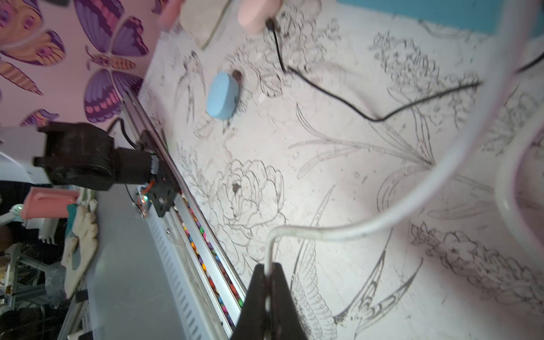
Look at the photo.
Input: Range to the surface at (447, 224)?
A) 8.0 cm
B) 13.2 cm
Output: B
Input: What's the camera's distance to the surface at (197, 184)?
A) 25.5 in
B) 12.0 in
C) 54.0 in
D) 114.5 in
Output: B
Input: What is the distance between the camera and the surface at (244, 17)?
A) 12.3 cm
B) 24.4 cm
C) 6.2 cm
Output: B
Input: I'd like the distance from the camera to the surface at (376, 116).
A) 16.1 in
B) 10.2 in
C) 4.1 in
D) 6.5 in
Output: D
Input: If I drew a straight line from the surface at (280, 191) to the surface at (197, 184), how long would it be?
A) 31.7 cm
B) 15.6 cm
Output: B
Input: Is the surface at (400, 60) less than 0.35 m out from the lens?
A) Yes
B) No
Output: A
